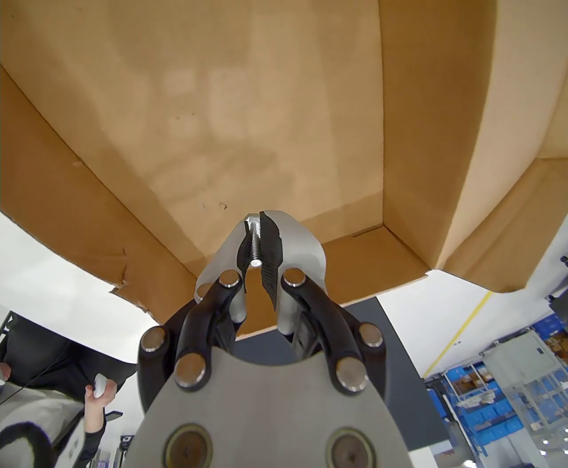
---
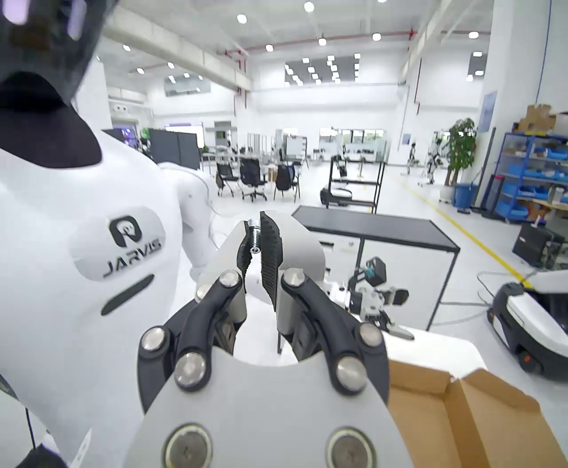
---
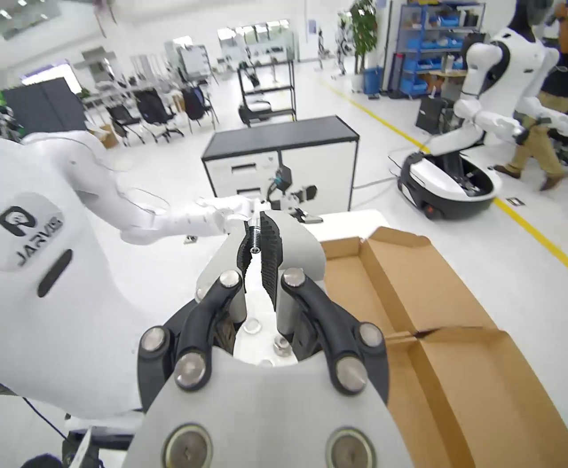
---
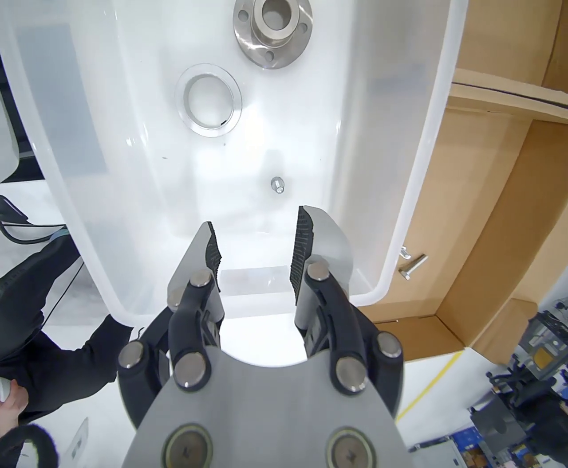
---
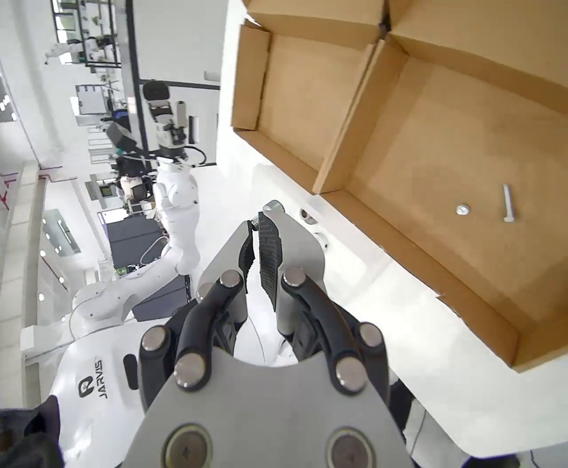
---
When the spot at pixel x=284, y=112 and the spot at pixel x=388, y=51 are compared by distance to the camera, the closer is the spot at pixel x=388, y=51.
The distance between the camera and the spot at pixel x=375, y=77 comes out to 9.6 inches.
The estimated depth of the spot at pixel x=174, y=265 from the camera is 27.5 inches.
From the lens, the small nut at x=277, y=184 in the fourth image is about 7.9 inches away.
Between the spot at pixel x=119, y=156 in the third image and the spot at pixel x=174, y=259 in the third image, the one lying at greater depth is the spot at pixel x=119, y=156 in the third image.
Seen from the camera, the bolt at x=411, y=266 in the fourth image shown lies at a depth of 10.8 inches.
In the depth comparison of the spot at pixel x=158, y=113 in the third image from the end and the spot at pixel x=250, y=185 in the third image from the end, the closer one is the spot at pixel x=250, y=185 in the third image from the end.
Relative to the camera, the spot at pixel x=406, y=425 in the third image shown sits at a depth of 15.1 inches.
